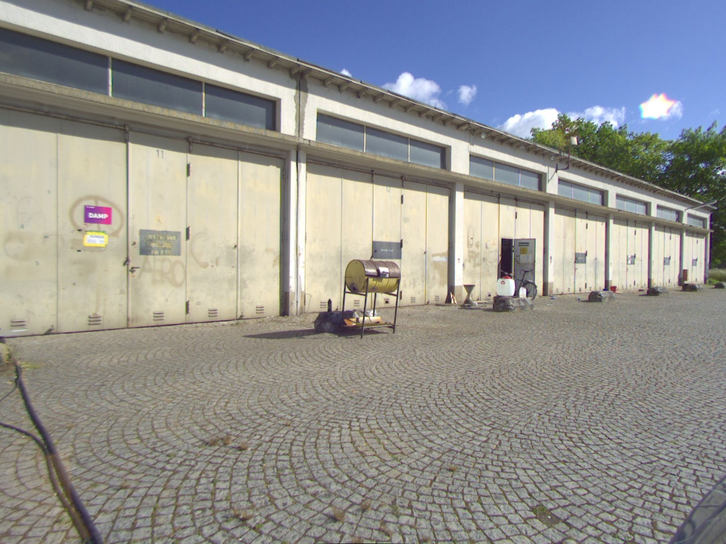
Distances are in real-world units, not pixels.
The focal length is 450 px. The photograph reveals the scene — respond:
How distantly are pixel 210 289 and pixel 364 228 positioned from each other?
4375 mm

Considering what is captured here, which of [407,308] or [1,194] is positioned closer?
[1,194]

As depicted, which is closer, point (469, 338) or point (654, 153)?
point (469, 338)

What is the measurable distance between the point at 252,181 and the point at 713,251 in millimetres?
37177

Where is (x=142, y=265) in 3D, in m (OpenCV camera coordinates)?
(-4.15, -0.11, 8.47)

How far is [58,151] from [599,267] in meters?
21.4

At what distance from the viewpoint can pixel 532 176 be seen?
1758cm

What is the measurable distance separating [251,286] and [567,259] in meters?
14.6

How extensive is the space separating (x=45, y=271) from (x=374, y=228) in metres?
7.37

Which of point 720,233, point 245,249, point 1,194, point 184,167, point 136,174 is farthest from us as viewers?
point 720,233

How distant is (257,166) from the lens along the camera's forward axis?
32.5 ft

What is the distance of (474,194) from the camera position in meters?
15.0

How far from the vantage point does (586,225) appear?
20.4 metres

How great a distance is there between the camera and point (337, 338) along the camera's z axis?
7.72 m

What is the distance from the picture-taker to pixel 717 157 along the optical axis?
34.7 meters

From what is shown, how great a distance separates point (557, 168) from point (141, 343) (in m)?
16.7

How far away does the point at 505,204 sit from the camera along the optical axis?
635 inches

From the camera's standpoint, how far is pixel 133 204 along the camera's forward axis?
328 inches

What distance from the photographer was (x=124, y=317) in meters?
8.27

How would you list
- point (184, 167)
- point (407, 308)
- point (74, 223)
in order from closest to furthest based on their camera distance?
point (74, 223)
point (184, 167)
point (407, 308)

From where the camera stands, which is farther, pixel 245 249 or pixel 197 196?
pixel 245 249

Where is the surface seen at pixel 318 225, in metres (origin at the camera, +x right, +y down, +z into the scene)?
(-1.10, -1.11, 11.04)

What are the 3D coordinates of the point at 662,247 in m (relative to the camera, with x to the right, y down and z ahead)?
(17.90, -1.40, 26.90)
